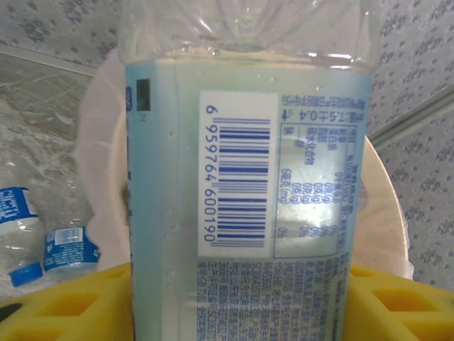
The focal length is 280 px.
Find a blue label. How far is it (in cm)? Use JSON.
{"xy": [69, 246], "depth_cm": 33.0}
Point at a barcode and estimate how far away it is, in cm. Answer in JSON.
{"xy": [245, 153], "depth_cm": 5.4}
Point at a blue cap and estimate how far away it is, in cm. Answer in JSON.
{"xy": [30, 273], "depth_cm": 32.4}
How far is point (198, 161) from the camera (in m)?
0.055
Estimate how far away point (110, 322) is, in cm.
6.4
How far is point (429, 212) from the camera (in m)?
0.721
